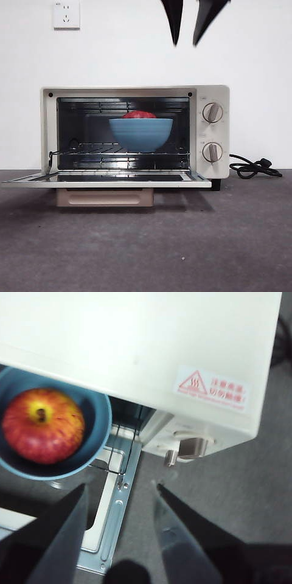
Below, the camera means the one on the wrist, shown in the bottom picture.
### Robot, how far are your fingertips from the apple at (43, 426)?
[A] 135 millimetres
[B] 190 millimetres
A

